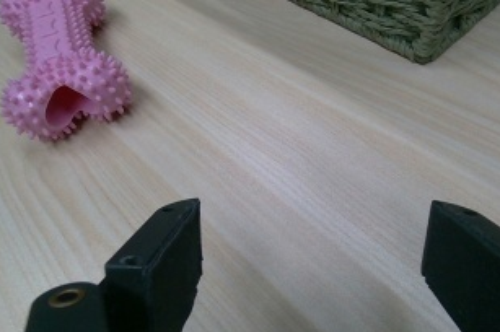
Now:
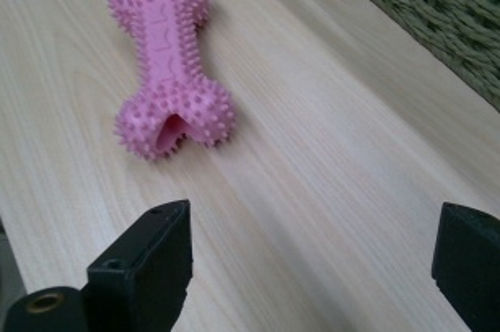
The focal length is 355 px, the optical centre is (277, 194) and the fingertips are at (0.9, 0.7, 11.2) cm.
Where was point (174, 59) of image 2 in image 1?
[60, 41]
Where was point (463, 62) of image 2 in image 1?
[339, 10]
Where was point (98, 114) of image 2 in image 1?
out of view
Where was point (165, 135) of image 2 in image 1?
[58, 112]
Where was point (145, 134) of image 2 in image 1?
[31, 106]
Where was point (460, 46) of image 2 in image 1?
out of view
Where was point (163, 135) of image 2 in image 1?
[55, 111]
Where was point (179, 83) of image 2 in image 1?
[66, 58]
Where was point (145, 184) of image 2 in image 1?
[44, 167]
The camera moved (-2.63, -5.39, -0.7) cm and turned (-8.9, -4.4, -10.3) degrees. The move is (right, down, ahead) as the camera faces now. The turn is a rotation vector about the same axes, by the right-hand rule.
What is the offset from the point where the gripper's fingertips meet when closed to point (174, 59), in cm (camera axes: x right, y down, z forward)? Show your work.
In image 1: (60, 41)
Lens distortion: small
Corrected for the turn = (60, 41) rotated by (8.9, 4.4, 10.3) degrees = (115, -58)
Disparity in y = -58 - 59 = -117 px
Pixels from centre = -58 - 194 = -252 px
Depth = (focal length * move down - pixels from centre * move ahead) / disparity = (355 * (-5.39) - (-252) * (-0.7)) / (-117) = (-1913.45 - 176.4) / (-117) = -2089.85 / (-117) = 17.9 cm
Right of the camera = (x - centre x) * depth / focal length = (174 - 277) * 17.9 / 355 = -5.2 cm
Down from the camera = (y - centre y) * depth / focal length = (59 - 194) * 17.9 / 355 = -6.8 cm
Offset = (right, down, depth) - fingertips = (-5.2, -6.8, 17.9) - (0.9, 0.7, 11.2) = (-6.1, -7.5, 6.7) cm
Between the fingers? no
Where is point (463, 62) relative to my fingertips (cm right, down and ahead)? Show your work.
In image 1: (339, 10)
Lens distortion: small
Corrected for the turn = (339, 10) rotated by (8.9, 4.4, 10.3) degrees = (417, -52)
Disparity in y = -52 - 62 = -114 px
Pixels from centre = -52 - 194 = -246 px
Depth = (focal length * move down - pixels from centre * move ahead) / disparity = (355 * (-5.39) - (-246) * (-0.7)) / (-114) = (-1913.45 - 172.2) / (-114) = -2085.65 / (-114) = 18.3 cm
Right of the camera = (x - centre x) * depth / focal length = (463 - 277) * 18.3 / 355 = 9.6 cm
Down from the camera = (y - centre y) * depth / focal length = (62 - 194) * 18.3 / 355 = -6.8 cm
Offset = (right, down, depth) - fingertips = (9.6, -6.8, 18.3) - (0.9, 0.7, 11.2) = (8.7, -7.5, 7.1) cm
Between the fingers? no
